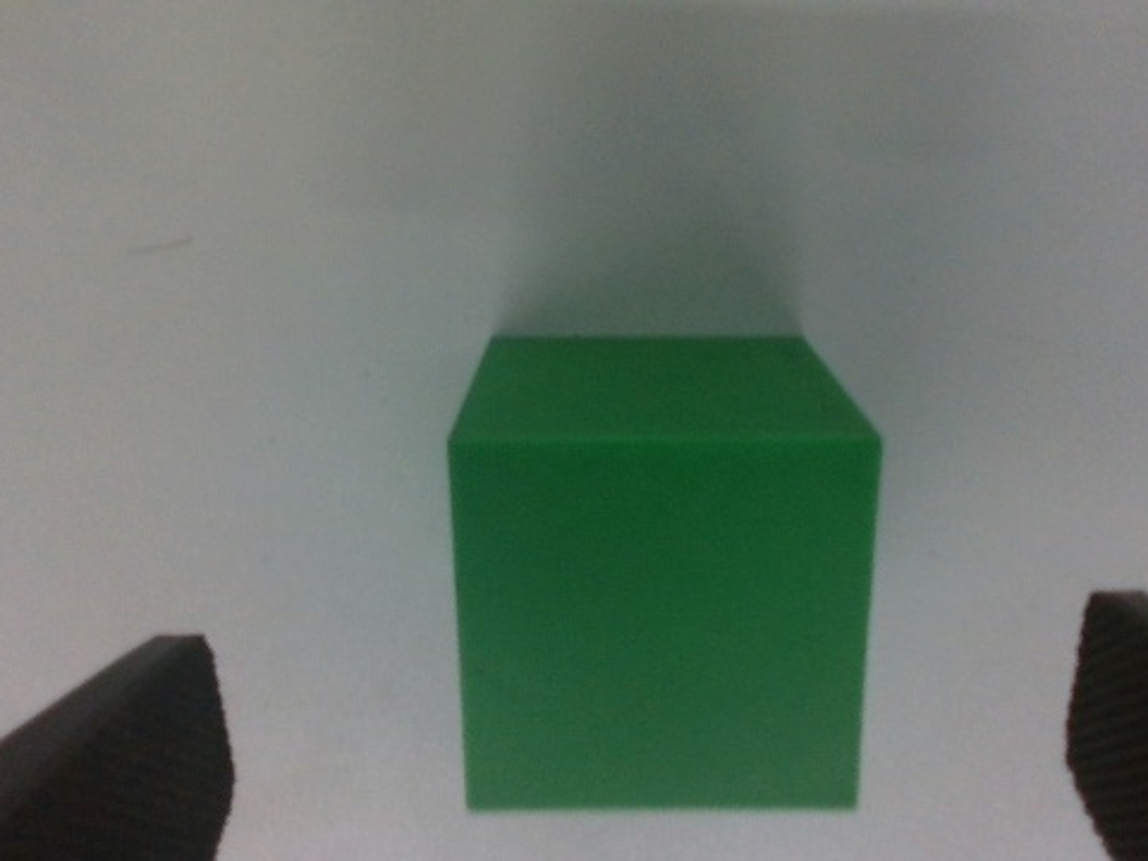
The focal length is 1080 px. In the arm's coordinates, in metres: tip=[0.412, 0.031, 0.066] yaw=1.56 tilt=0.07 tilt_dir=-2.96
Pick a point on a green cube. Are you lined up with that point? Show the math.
Green cube: pixel (666, 575)
Going straight down, the gripper lands at: (640, 628)
Gap right in the picture: about 0.004 m
Gap up in the picture: about 0.007 m
Picture right, in the arm's axes = (cos(yaw), sin(yaw)) = (cos(1.56), sin(1.56)) = (0.011, 1.000)
Picture up, in the arm's axes = (-sin(yaw), cos(yaw)) = (-1.000, 0.011)
Move = gap right * picture right + gap up * picture up = 0.004 * (0.011, 1.000) + 0.007 * (-1.000, 0.011) = (-0.007, 0.004) m
Goal = tip + move = (0.412, 0.031) + (-0.007, 0.004) = (0.405, 0.035) m
Distance to move = sqrt((-0.007)^2 + 0.004^2) = 0.008 m
Lined up (within 0.02 m)? 0.008 < 0.02, so yes
